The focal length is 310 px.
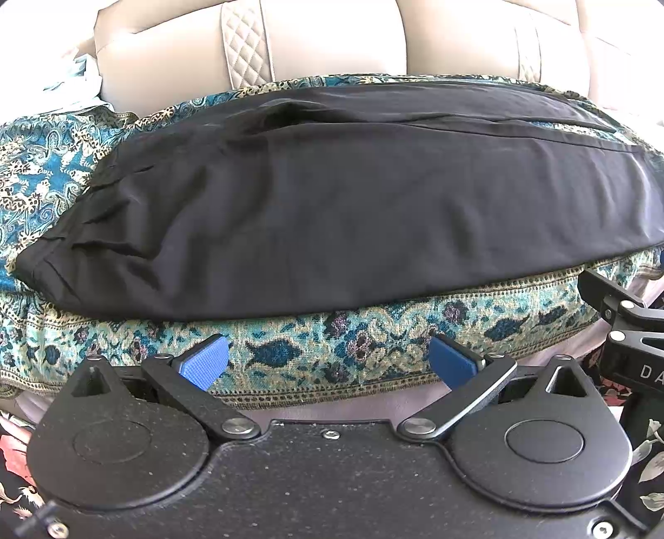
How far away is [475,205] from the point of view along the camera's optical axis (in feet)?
0.819

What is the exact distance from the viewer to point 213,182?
10.83 inches

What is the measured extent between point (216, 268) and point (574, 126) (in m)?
0.570

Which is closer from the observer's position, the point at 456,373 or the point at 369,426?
the point at 369,426

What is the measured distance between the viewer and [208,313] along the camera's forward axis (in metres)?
0.204

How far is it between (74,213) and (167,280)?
18.5 cm

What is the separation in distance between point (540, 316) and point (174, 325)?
11.33 inches

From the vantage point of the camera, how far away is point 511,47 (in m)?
0.513

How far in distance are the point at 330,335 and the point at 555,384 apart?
0.491 ft

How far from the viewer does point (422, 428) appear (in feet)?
0.191

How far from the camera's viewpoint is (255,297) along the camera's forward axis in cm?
21.1

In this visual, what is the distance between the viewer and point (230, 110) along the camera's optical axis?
40.7 cm

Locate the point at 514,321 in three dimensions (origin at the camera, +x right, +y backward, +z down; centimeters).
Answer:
(14.3, -20.8, 4.6)

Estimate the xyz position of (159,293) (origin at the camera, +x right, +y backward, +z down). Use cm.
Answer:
(-13.0, -20.9, 2.3)

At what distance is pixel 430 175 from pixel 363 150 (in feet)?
0.233

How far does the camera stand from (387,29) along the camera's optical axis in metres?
0.505

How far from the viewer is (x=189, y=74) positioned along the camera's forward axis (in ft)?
1.583

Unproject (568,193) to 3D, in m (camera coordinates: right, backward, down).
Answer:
(0.260, -0.260, -0.076)

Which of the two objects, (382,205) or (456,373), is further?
(382,205)

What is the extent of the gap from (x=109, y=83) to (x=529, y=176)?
785mm

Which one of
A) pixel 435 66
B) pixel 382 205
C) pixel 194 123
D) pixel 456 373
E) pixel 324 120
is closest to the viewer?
pixel 456 373

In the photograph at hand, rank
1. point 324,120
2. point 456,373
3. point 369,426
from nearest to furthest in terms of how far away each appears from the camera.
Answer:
point 369,426 → point 456,373 → point 324,120

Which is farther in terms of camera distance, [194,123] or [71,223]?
[194,123]
